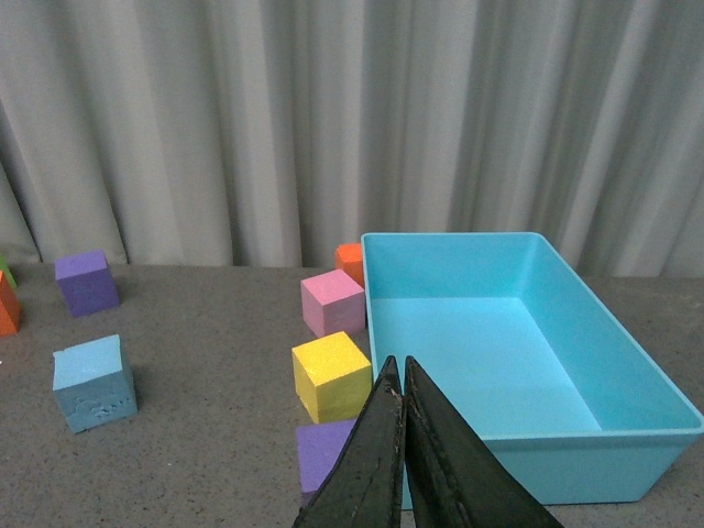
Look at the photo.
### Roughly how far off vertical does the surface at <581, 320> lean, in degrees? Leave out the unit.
3

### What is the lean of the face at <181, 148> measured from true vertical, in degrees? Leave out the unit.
1

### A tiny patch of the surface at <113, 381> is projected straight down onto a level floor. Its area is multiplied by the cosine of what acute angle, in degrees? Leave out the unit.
85

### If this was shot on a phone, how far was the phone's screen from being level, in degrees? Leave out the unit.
61

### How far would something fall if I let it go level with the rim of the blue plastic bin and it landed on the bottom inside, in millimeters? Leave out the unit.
98

